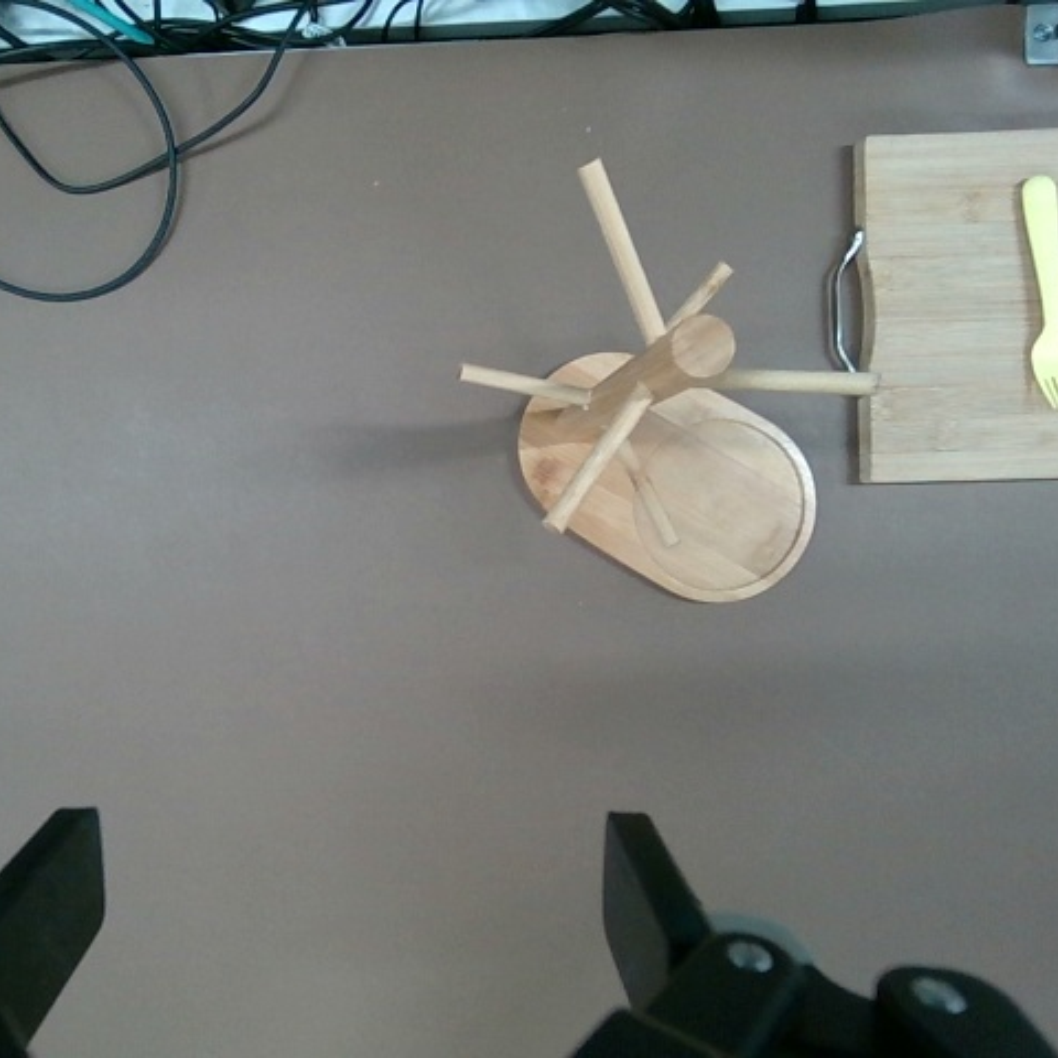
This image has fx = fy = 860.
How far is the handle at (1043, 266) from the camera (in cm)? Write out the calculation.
Physical size ≈ 10.0 cm
Edge pixels: (1038, 177), (1047, 324)
Size in the image = √((1047 - 1038)² + (324 - 177)²) = 147 px
Distance from the camera = focal length · physical size / size in the image = 860 · 10.0 / 147 = 58.5 cm
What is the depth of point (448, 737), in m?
0.617
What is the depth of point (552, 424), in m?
0.597
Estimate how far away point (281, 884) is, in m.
0.622
